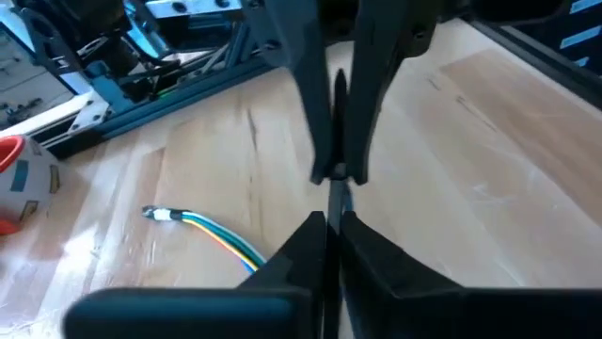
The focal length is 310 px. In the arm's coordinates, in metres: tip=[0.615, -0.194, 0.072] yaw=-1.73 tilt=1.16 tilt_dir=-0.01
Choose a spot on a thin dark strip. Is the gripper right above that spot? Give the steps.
Thin dark strip: pixel (336, 192)
Where the gripper would land: (331, 225)
Error right in the image ≈ 0.006 m
Error up in the image ≈ 0.001 m
Image right, in the arm's axes = (cos(yaw), sin(yaw)) = (cos(-1.73), sin(-1.73)) = (-0.159, -0.987)
Image up, in the arm's axes = (-sin(yaw), cos(yaw)) = (0.987, -0.159)
Move = error right * image right + error up * image up = 0.006 * (-0.159, -0.987) + 0.001 * (0.987, -0.159) = (0.000, -0.006) m
New position = tip + move = (0.615, -0.194) + (0.000, -0.006) = (0.615, -0.200) m
Distance to move = sqrt(0.000^2 + (-0.006)^2) = 0.006 m
Lined up (within 0.02 m)? 0.006 < 0.02, so yes
